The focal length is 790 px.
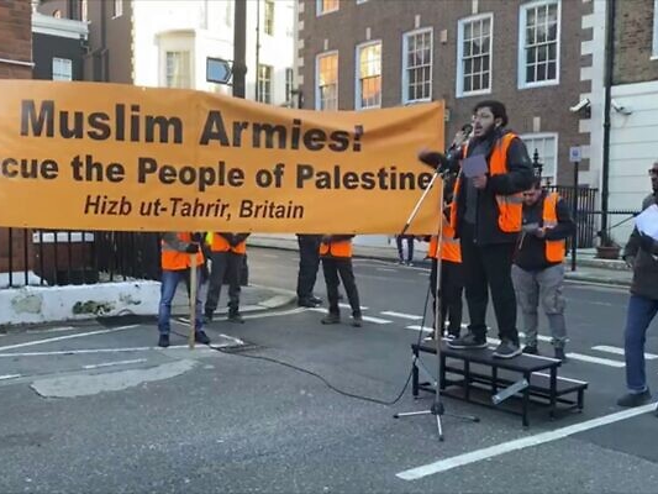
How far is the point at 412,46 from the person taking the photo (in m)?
25.3

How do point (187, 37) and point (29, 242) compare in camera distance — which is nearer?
point (29, 242)

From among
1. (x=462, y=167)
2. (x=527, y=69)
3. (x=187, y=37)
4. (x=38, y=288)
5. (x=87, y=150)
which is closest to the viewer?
(x=462, y=167)

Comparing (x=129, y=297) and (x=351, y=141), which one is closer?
(x=351, y=141)

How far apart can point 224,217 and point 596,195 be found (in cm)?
1493

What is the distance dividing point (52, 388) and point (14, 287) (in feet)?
10.4

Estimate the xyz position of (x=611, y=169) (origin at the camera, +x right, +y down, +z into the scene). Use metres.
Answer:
(7.05, -1.93, 19.74)

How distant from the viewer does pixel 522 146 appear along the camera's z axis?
5.77 metres

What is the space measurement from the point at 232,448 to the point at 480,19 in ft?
66.3

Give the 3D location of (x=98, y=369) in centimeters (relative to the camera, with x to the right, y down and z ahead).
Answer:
(-205, 109, 702)

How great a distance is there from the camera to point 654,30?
18.7 meters

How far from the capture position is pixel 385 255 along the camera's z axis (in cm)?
2227

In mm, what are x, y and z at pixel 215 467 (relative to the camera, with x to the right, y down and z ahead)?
(-665, 1289, 4618)

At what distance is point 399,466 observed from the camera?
184 inches

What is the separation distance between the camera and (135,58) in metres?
33.0

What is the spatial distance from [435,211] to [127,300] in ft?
14.5

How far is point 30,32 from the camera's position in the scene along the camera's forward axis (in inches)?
390

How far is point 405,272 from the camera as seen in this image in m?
17.5

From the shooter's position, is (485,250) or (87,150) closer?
(485,250)

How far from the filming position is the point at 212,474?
450 centimetres

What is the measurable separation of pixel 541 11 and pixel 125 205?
1708 centimetres

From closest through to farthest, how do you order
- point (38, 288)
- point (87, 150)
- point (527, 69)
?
point (87, 150) < point (38, 288) < point (527, 69)

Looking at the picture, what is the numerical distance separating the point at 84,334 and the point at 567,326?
228 inches
